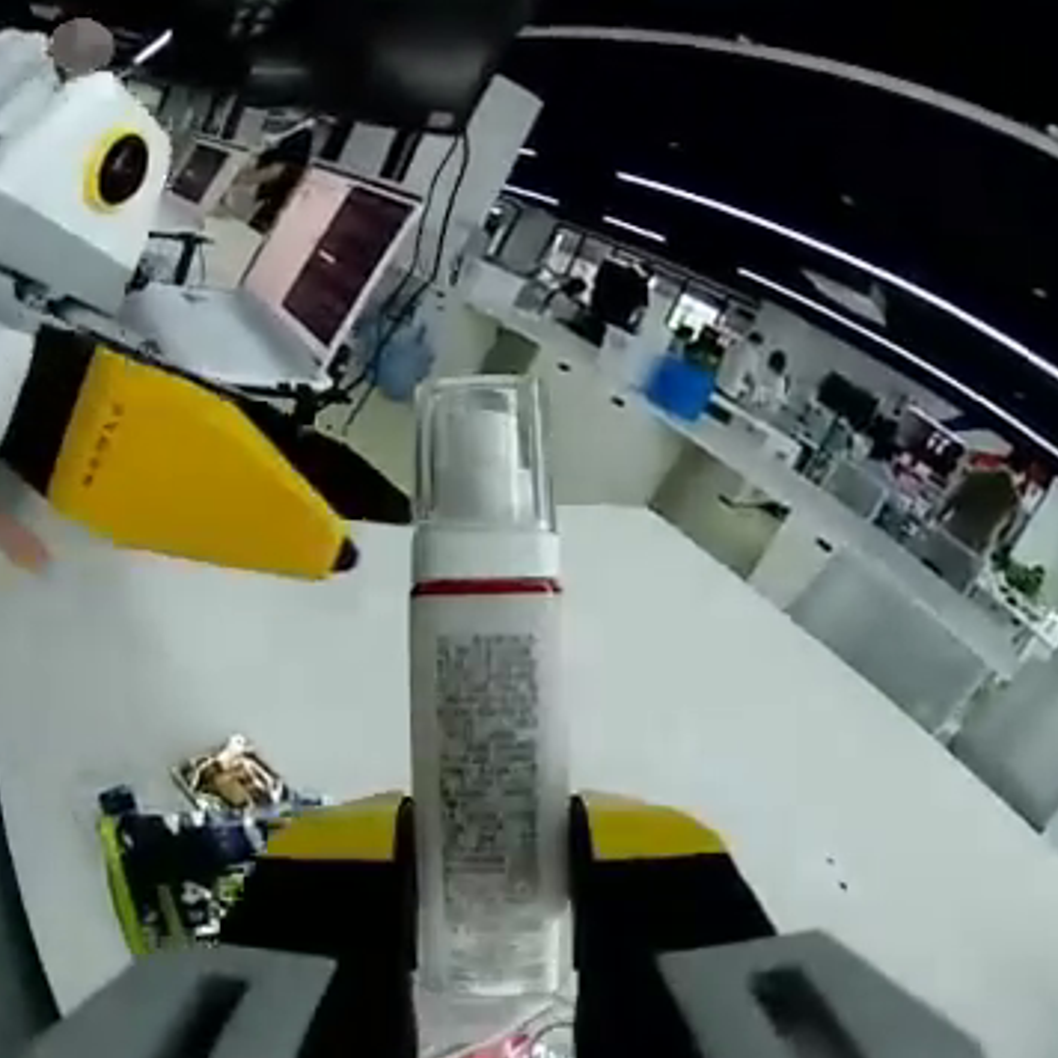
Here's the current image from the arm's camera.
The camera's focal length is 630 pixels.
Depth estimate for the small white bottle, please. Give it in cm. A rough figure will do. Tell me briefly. From the viewpoint of this photo, the small white bottle is 10 centimeters away.
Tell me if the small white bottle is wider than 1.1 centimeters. Yes.
